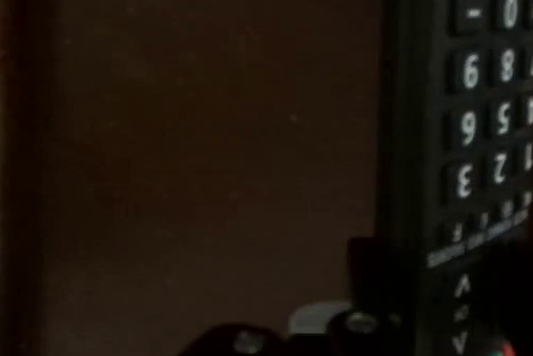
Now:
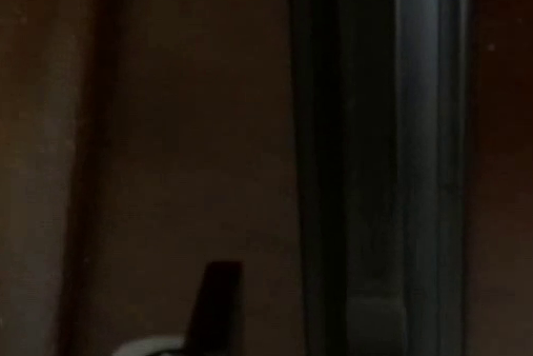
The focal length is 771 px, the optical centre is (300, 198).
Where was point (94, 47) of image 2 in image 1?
[12, 141]
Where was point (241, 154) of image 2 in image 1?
[159, 248]
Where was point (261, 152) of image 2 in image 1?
[178, 246]
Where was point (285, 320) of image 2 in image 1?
out of view
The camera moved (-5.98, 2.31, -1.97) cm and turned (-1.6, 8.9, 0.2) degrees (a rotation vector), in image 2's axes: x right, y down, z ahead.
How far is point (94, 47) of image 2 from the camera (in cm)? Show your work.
In image 1: (12, 141)
Lens distortion: small
Corrected for the turn = (12, 141) rotated by (1.6, -8.9, -0.2) degrees = (-135, 115)
Parallax in x = -135 - 94 = -229 px
Pixels from centre = -135 - 300 = -435 px
Depth = (focal length × move right - pixels from centre × move ahead) / parallax = (771 × (-5.98) - (-435) × (-1.97)) / (-229) = (-4610.58 - 856.95) / (-229) = -5467.53 / (-229) = 23.9 cm
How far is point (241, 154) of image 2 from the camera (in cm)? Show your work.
In image 1: (159, 248)
Lens distortion: small
Corrected for the turn = (159, 248) rotated by (1.6, -8.9, -0.2) degrees = (31, 229)
Parallax in x = 31 - 241 = -210 px
Pixels from centre = 31 - 300 = -269 px
Depth = (focal length × move right - pixels from centre × move ahead) / parallax = (771 × (-5.98) - (-269) × (-1.97)) / (-210) = (-4610.58 - 529.93) / (-210) = -5140.51 / (-210) = 24.5 cm
